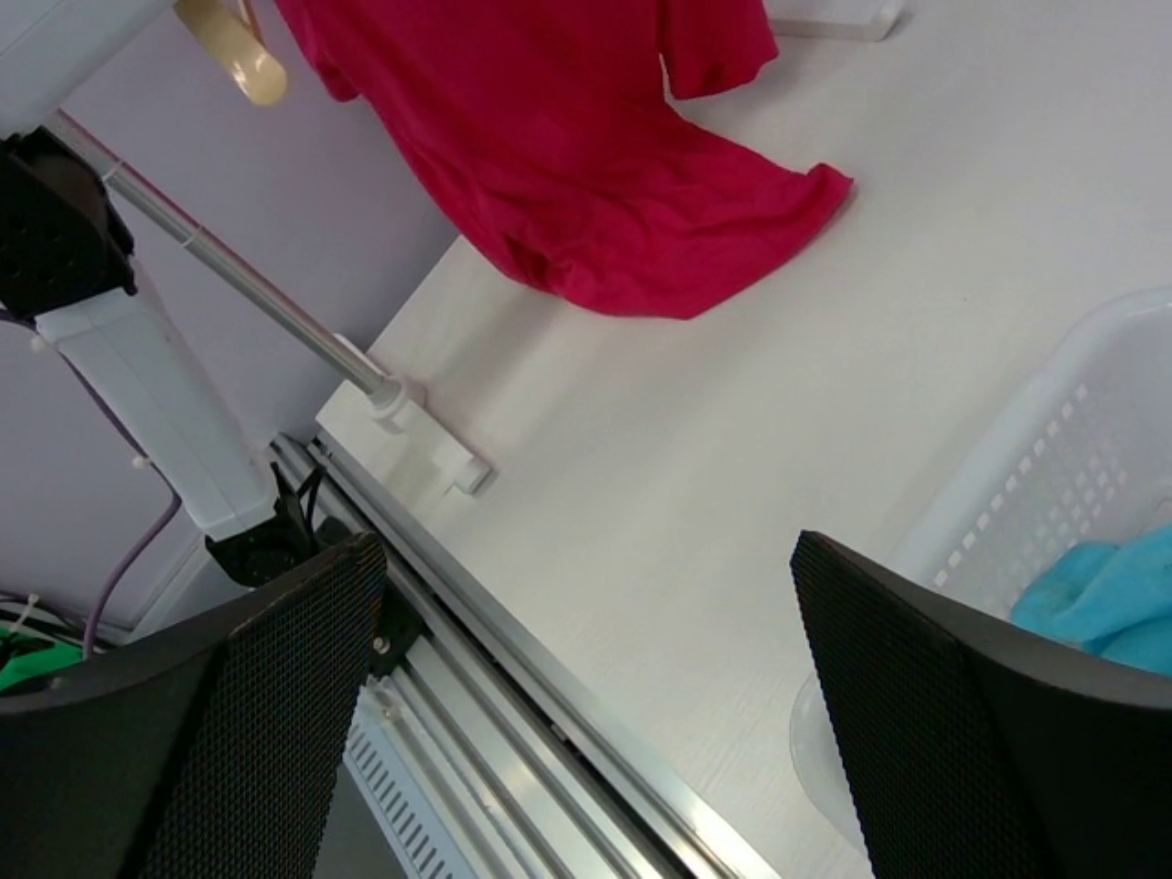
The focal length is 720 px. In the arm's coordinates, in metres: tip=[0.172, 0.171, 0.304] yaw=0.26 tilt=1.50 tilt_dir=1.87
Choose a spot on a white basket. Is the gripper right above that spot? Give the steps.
White basket: at (1072, 466)
Where the gripper would land: (900, 775)
Offset right in the image ≈ 0.117 m
Offset up in the image ≈ 0.108 m
Image right, in the arm's axes = (cos(yaw), sin(yaw)) = (cos(0.26), sin(0.26)) = (0.966, 0.257)
Image up, in the arm's axes = (-sin(yaw), cos(yaw)) = (-0.257, 0.966)
Move = offset right × image right + offset up × image up = 0.117 × (0.966, 0.257) + 0.108 × (-0.257, 0.966) = (0.085, 0.134) m
Goal = tip + move = (0.172, 0.171) + (0.085, 0.134) = (0.257, 0.305) m
Length of the move = √(0.085² + 0.134²) = 0.159 m
Lined up (within 0.02 m)? 0.159 ≥ 0.02, so no
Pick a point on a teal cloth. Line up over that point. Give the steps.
Teal cloth: at (1101, 603)
Where the gripper would land: (900, 775)
Offset right in the image ≈ 0.106 m
Offset up in the image ≈ 0.048 m
Image right, in the arm's axes = (cos(yaw), sin(yaw)) = (cos(0.26), sin(0.26)) = (0.966, 0.257)
Image up, in the arm's axes = (-sin(yaw), cos(yaw)) = (-0.257, 0.966)
Move = offset right × image right + offset up × image up = 0.106 × (0.966, 0.257) + 0.048 × (-0.257, 0.966) = (0.090, 0.074) m
Goal = tip + move = (0.172, 0.171) + (0.090, 0.074) = (0.262, 0.245) m
Length of the move = √(0.090² + 0.074²) = 0.117 m
Lined up to begin with (within 0.02 m)? 0.117 ≥ 0.02, so no
